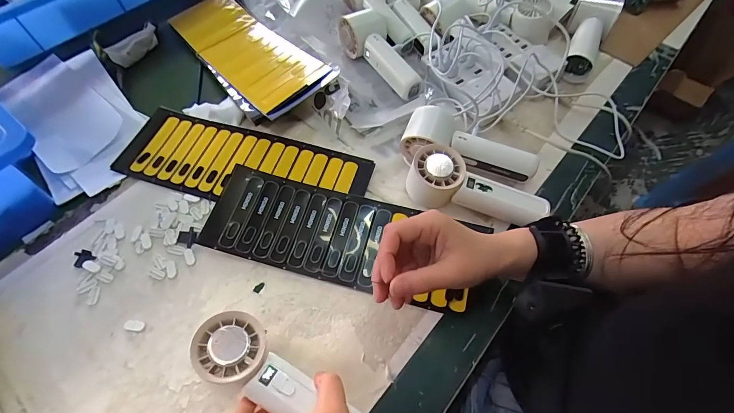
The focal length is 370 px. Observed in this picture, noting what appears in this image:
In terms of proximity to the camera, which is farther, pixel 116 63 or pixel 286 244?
pixel 116 63

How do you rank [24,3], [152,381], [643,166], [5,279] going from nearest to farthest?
[152,381]
[5,279]
[24,3]
[643,166]

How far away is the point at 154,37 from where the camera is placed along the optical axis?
0.623 m

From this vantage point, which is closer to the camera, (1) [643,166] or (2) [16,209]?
(2) [16,209]

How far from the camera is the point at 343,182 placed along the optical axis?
1.454ft

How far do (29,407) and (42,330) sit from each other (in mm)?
69

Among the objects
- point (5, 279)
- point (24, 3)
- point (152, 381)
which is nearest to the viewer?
point (152, 381)

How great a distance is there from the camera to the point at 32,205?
432 millimetres

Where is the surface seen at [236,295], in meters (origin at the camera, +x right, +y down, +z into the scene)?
(-0.135, 0.093, 0.384)

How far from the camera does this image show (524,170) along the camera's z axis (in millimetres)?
432

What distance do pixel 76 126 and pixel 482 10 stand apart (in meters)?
0.639

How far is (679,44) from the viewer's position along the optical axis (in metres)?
0.639

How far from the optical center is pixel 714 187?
1.200m

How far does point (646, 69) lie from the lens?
0.594 meters

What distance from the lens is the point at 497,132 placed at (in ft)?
1.628

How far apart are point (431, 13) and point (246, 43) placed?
0.294 metres

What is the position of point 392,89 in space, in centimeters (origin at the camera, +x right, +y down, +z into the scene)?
(3.5, -16.3, 51.7)

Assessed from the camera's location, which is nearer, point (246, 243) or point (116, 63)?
point (246, 243)

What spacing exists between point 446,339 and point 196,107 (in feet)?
1.492

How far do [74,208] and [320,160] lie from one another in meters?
0.301

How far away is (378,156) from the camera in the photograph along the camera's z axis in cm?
46.8

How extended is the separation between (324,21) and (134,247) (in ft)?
1.424

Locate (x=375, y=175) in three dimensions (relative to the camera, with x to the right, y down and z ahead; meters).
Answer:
(0.011, -0.038, 0.457)
